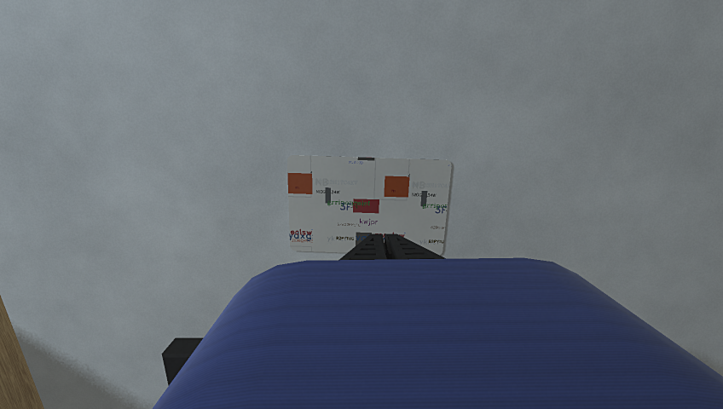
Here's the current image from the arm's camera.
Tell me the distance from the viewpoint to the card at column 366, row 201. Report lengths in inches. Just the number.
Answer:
6.6
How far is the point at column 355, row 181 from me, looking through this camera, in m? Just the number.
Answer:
0.166
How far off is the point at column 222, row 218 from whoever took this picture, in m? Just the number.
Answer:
0.174
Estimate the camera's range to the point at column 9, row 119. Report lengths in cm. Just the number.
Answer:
16.2
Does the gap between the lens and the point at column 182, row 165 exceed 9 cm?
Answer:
Yes
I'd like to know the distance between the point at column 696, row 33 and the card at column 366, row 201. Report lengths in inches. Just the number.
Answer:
6.8
